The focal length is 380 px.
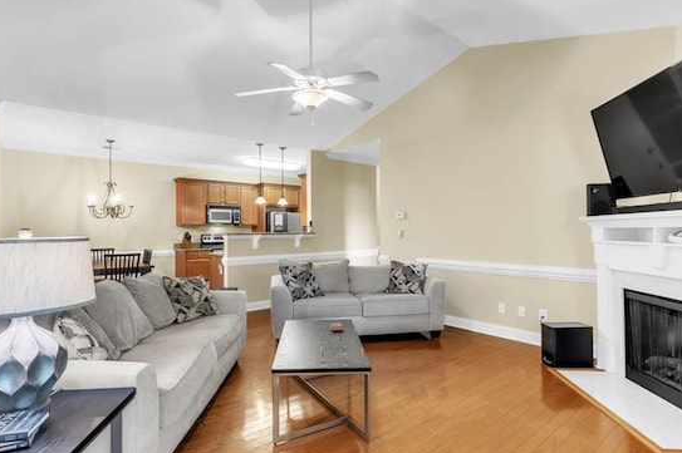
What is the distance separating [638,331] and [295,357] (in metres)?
2.70

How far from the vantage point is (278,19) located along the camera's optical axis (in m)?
3.43

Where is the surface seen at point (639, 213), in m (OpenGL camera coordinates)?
(2.12, 0.08, -2.76)

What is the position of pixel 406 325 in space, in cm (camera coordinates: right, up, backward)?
(71, -109, -411)

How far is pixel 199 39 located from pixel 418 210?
3.26m

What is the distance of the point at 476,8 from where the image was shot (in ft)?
11.7

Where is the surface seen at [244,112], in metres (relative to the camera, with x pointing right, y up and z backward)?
(-1.28, 1.50, -4.97)

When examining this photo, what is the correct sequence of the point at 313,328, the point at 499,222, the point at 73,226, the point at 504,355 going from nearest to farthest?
the point at 313,328
the point at 504,355
the point at 499,222
the point at 73,226

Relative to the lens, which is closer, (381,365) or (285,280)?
(381,365)

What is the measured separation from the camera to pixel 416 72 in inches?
190

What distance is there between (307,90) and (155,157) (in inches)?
208

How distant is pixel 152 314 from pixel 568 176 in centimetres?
403

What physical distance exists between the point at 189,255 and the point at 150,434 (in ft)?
19.2

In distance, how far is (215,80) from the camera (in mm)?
4193

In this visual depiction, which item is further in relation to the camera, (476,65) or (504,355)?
(476,65)

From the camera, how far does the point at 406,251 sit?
5311mm

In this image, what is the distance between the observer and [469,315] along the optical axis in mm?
4580

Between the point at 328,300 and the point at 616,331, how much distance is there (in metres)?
2.60

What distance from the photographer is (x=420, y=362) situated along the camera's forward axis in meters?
3.49

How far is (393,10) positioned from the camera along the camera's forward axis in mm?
3594

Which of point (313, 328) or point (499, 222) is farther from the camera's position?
point (499, 222)

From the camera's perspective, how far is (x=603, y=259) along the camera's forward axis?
3216 mm

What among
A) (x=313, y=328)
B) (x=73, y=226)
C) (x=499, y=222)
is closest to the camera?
(x=313, y=328)
